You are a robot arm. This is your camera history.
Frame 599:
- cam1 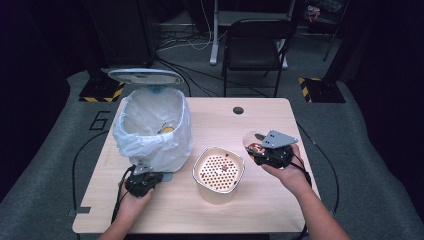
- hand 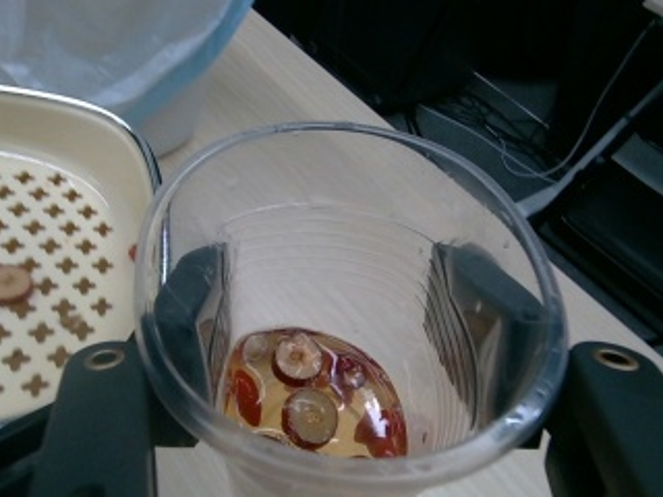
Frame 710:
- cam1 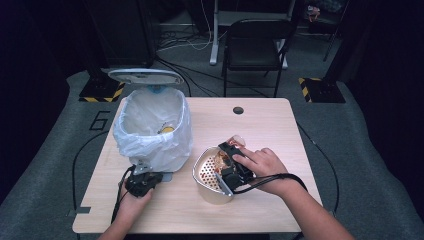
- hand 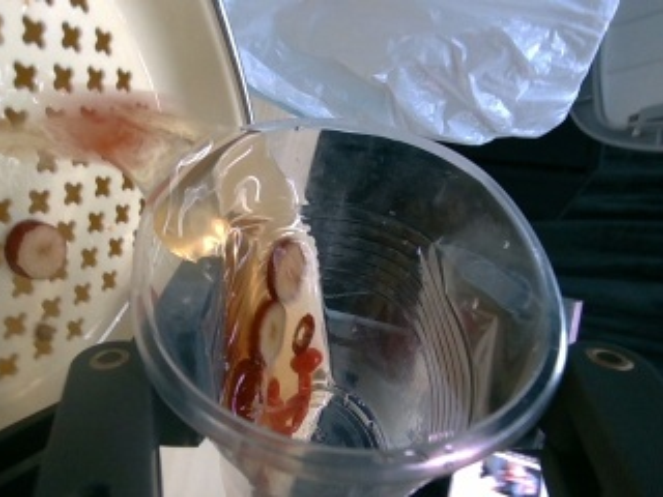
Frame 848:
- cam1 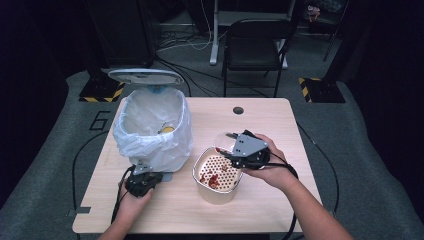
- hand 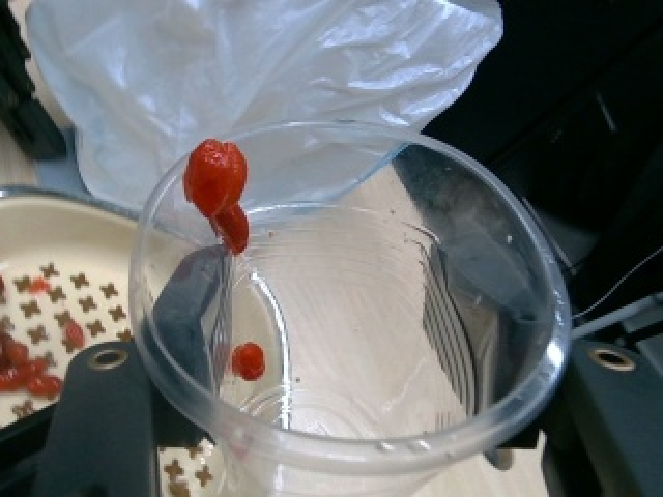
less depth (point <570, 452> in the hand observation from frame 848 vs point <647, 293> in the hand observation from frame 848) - point <570, 452> in the hand observation from frame 848
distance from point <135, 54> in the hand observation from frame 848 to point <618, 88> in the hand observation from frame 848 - 1.65 metres
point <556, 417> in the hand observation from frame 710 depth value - 0.07 metres
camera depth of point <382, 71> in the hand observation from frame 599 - 1.75 metres
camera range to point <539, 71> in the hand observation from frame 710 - 0.19 metres
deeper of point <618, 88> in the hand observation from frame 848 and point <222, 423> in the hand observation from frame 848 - point <618, 88> in the hand observation from frame 848
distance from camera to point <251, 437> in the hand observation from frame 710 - 0.06 metres
